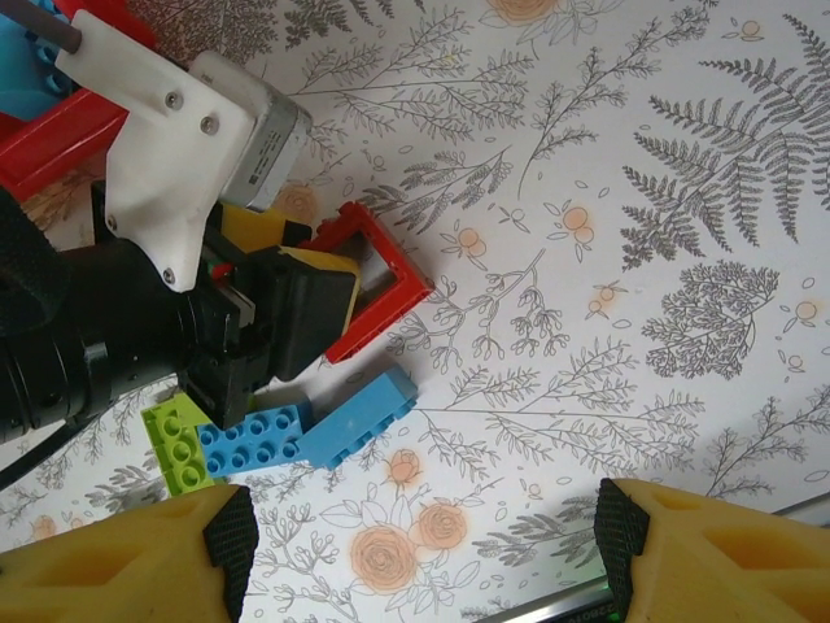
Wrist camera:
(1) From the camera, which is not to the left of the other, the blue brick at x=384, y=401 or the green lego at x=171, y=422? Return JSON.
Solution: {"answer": "the blue brick"}
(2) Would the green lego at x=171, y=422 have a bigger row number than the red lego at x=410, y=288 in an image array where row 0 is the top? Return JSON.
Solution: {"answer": "yes"}
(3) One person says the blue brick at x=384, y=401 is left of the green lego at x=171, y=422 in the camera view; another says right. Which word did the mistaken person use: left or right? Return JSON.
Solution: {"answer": "left"}
